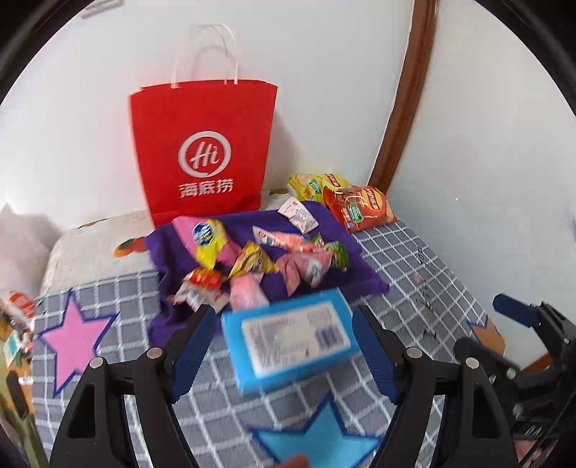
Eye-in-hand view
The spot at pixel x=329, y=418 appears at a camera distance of 8.2 inches.
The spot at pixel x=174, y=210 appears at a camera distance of 14.6 inches.
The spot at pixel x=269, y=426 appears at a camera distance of 7.7 inches.
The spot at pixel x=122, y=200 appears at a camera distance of 15.5 inches.
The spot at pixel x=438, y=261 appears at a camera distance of 17.9 inches.
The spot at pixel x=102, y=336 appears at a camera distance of 8.8 inches.
